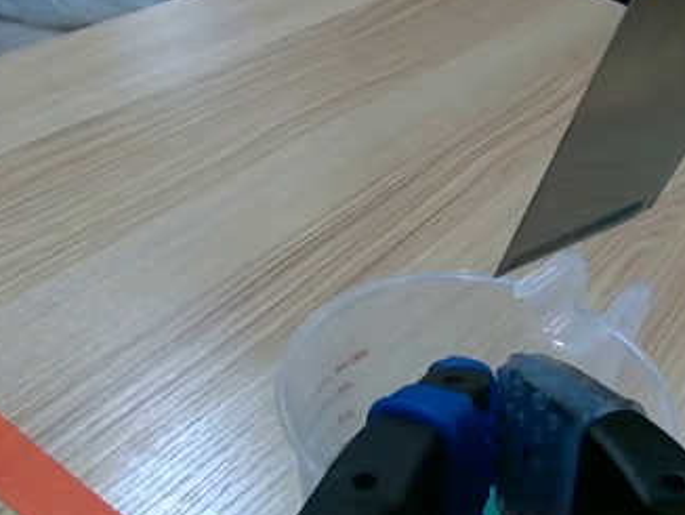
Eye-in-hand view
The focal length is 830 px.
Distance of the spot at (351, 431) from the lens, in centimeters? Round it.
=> I'd estimate 24 centimeters.
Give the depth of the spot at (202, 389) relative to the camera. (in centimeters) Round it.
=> Maybe 30 centimeters.
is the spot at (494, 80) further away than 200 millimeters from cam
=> Yes.
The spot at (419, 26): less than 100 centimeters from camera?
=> Yes.
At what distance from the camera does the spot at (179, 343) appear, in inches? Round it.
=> 13 inches.
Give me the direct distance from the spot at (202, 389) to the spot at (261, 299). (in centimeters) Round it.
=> About 5 centimeters, straight-line.
